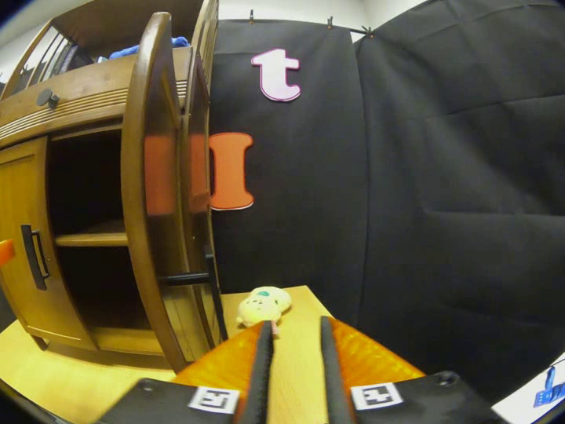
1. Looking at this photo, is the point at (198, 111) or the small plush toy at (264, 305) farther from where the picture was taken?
small plush toy at (264, 305)
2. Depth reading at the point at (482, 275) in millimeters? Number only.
552
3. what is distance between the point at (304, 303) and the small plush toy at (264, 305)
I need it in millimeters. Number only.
224
